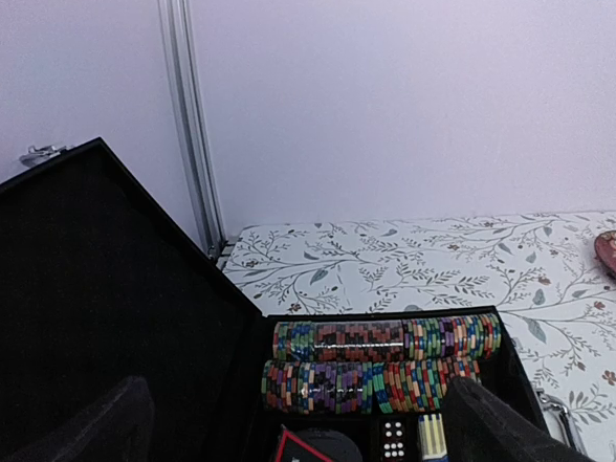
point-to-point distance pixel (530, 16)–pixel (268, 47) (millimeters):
369
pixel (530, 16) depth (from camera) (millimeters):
365
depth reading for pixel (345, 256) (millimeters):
446
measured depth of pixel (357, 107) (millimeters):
454
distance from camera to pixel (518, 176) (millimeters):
472
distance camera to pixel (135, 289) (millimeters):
212
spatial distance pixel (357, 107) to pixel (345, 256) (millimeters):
197
